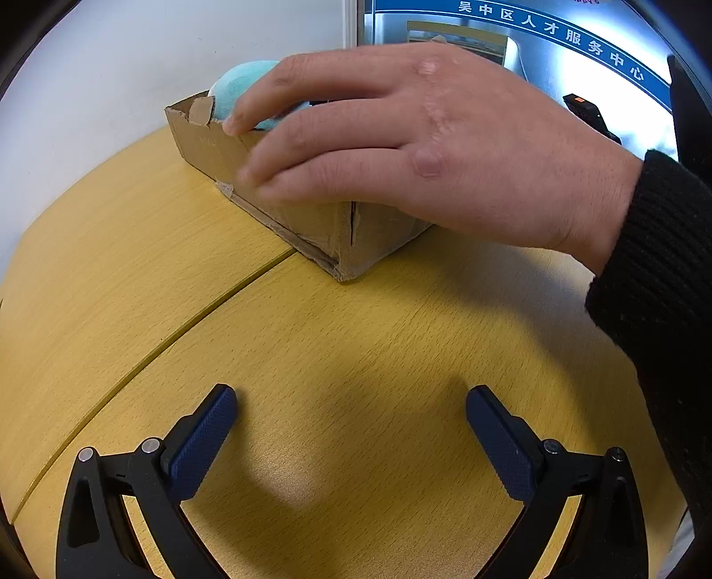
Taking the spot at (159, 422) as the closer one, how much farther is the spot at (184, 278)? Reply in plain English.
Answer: The depth of the spot at (184, 278) exceeds that of the spot at (159, 422) by 0.057 metres.
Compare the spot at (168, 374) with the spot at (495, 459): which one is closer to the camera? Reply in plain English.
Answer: Out of the spot at (168, 374) and the spot at (495, 459), closest to the camera is the spot at (495, 459).
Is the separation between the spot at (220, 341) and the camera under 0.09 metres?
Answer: No.
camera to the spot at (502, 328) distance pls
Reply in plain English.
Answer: From the look of it, the spot at (502, 328) is 0.144 metres from the camera.
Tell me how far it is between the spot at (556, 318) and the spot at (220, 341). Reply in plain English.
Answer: Straight-line distance, the spot at (556, 318) to the spot at (220, 341): 0.211 metres.
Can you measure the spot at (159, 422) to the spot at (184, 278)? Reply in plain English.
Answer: The distance separating the spot at (159, 422) and the spot at (184, 278) is roughly 0.101 metres.
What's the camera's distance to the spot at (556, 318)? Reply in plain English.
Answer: The spot at (556, 318) appears at a camera distance of 0.147 metres.
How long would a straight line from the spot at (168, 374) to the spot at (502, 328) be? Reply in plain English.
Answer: The estimated distance from the spot at (502, 328) to the spot at (168, 374) is 0.194 metres.
